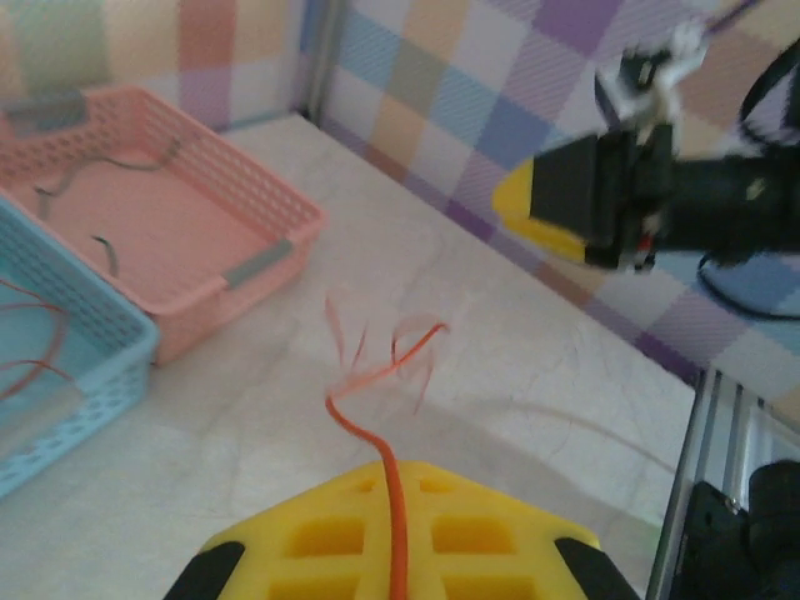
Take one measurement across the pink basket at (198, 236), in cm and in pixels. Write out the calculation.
Actual size ≈ 29.4 cm
Opposite edges: (62, 95), (255, 303)
Size in the image = √((255 − 62)² + (303 − 95)²) = 284 px
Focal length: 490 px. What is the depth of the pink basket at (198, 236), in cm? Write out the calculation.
Depth = focal length × actual size ÷ size in the image = 490 × 29.4 ÷ 284 = 50.7 cm
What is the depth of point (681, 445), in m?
0.544
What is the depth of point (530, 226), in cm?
30.2
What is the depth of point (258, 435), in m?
0.402
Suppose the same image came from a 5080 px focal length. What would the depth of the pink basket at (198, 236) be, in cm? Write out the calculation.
Depth = focal length × actual size ÷ size in the image = 5080 × 29.4 ÷ 284 = 525.9 cm
